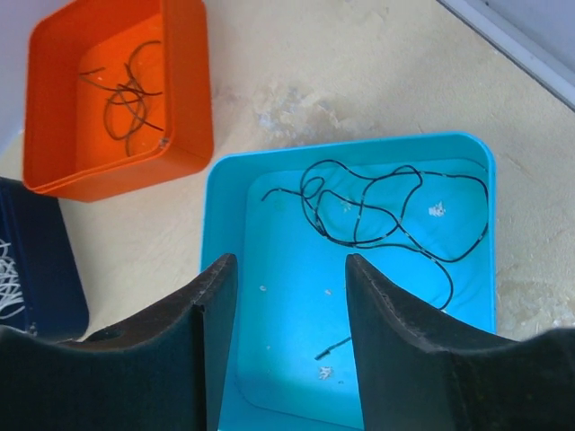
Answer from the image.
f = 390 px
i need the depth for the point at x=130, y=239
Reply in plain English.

Maybe 0.382 meters.

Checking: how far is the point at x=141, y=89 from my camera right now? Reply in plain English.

Roughly 0.403 meters.

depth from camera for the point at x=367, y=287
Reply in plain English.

Approximately 0.106 meters.

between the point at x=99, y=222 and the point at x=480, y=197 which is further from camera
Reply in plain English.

The point at x=99, y=222 is the more distant one.

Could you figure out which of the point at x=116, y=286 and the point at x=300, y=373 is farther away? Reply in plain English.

The point at x=116, y=286, I'd say.

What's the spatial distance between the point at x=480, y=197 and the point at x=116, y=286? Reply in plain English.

Around 0.329 meters, point to point.

